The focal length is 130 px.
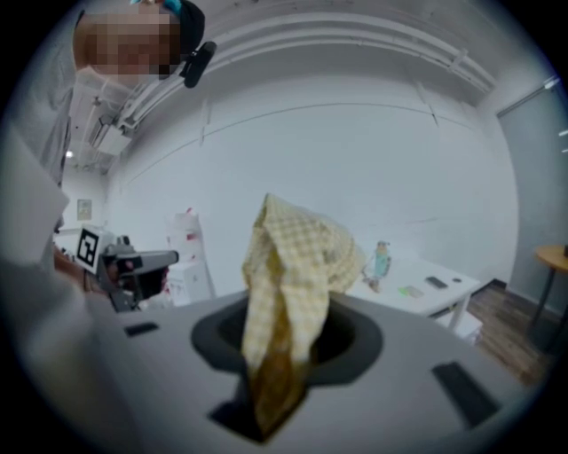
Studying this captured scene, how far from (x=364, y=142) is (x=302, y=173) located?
0.597 metres

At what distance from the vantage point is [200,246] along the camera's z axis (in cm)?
118.9

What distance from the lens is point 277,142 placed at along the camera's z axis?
1049 mm

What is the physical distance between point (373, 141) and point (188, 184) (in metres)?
1.855

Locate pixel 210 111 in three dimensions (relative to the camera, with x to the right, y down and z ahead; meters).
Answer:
(-0.928, -1.369, 1.208)

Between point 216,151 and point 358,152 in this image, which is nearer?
point 358,152

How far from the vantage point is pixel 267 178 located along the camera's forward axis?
1.077 m

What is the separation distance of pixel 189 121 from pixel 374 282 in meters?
2.519

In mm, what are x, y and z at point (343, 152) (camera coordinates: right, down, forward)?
(450, -577, 957)

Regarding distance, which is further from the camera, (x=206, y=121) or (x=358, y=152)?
(x=206, y=121)

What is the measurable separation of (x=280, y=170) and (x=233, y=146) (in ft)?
1.815

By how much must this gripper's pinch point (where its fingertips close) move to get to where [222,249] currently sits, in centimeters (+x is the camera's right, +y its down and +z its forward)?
(-60.8, 19.4, 107.7)

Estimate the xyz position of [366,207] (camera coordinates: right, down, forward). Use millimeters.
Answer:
(618, -122, 942)

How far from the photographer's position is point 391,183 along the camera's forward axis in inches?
35.14

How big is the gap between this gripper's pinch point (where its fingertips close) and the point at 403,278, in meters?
0.933

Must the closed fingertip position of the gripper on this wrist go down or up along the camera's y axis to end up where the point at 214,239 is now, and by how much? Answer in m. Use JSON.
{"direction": "down", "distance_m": 0.105}

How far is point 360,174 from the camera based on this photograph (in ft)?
3.087

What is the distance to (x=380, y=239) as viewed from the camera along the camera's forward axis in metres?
0.927

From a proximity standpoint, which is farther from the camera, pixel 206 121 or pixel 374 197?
pixel 206 121

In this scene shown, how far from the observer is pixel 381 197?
36.10 inches

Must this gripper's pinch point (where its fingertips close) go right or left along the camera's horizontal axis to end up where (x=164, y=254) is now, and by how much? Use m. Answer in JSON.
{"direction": "left", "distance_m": 0.196}

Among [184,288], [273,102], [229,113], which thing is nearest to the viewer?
[184,288]

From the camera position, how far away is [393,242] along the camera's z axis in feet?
2.969

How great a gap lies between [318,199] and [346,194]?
0.225 meters

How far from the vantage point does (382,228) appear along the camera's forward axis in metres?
0.921

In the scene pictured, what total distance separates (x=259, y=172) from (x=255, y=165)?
0.271 ft

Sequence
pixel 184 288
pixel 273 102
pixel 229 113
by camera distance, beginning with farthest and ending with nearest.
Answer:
pixel 229 113
pixel 273 102
pixel 184 288
